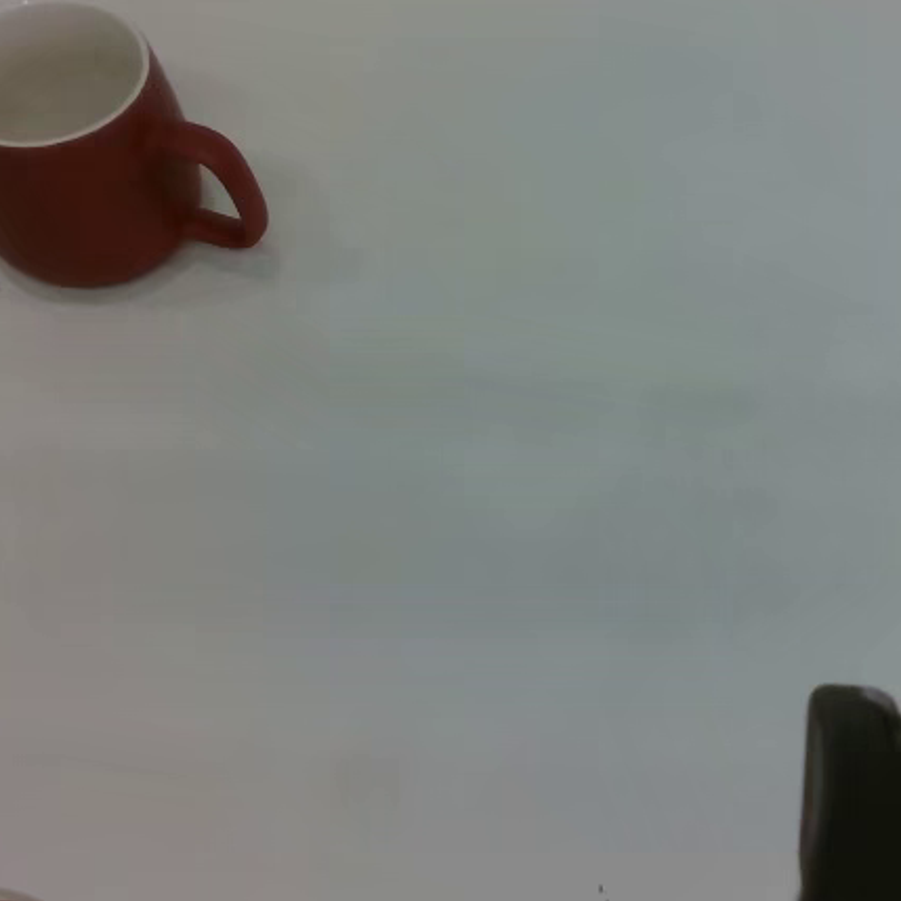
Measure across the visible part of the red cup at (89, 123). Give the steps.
Real size ≈ 11.1 cm
Opposite edges: (54, 2), (134, 279)
Size in pixels = √((134 - 54)² + (279 - 2)²) = 288 px
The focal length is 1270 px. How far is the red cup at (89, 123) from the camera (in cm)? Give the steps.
Distance from the camera = focal length × real size / size in pixels = 1270 × 11.1 / 288 = 48.9 cm
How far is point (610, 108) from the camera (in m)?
0.620
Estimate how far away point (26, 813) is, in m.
0.439
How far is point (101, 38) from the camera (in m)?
0.512
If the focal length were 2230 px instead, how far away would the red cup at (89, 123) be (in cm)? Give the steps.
Distance from the camera = focal length × real size / size in pixels = 2230 × 11.1 / 288 = 85.9 cm
